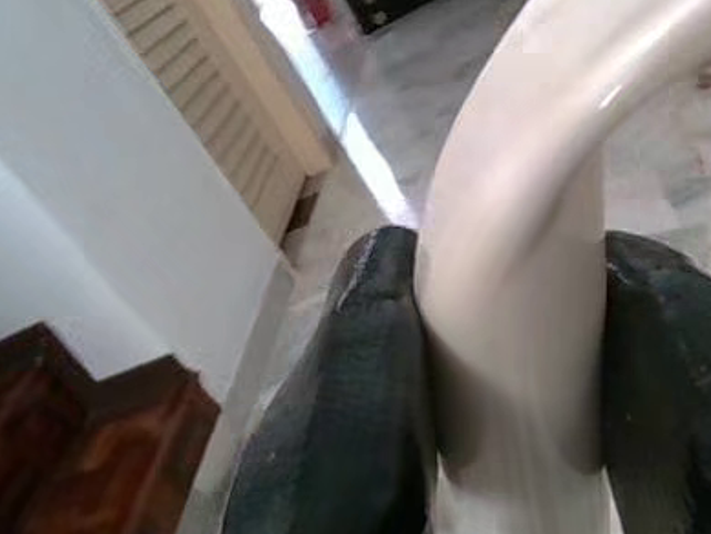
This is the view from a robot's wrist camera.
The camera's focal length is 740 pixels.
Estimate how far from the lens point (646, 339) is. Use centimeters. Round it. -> 6 centimeters
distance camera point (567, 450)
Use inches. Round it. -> 3 inches
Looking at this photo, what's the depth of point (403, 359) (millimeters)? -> 65 millimeters
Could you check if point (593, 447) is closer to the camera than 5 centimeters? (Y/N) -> N
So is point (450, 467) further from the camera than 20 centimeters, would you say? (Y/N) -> N
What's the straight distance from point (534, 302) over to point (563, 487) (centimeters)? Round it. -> 3 centimeters
